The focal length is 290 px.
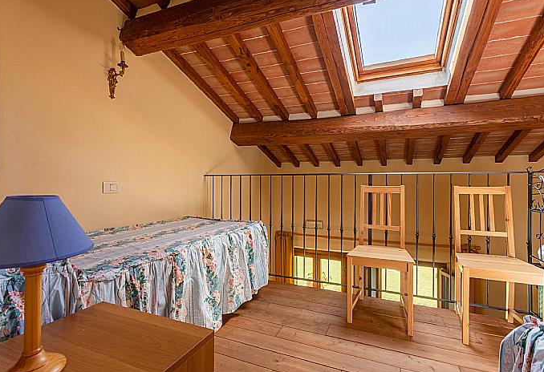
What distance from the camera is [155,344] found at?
0.89 meters

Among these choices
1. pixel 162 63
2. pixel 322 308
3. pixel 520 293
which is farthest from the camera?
pixel 520 293

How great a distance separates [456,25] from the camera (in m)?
2.56

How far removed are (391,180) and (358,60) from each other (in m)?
2.57

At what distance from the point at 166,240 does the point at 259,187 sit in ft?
10.9

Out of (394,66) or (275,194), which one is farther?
(275,194)

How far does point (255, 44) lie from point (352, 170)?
3.11 meters

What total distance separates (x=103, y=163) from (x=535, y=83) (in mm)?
4059

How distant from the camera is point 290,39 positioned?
2.65 meters

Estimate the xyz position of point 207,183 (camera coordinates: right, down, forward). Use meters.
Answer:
(-0.83, -0.04, 3.72)

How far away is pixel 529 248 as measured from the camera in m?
2.35

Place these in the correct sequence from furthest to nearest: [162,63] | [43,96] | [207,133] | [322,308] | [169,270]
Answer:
1. [207,133]
2. [162,63]
3. [322,308]
4. [43,96]
5. [169,270]

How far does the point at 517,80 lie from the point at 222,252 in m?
3.11

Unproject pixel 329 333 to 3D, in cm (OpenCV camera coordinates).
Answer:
(41, 105, 208)

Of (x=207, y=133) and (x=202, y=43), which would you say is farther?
(x=207, y=133)

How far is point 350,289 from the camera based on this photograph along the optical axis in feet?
7.24

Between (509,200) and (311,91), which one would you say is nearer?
(509,200)

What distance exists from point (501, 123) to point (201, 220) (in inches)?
129

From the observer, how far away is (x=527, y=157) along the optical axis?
14.0 ft

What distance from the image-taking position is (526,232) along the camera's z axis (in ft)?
14.2

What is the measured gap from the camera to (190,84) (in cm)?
334

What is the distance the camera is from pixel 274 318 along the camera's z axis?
2302mm

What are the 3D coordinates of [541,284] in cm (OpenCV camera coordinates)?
(166, 61, 179)
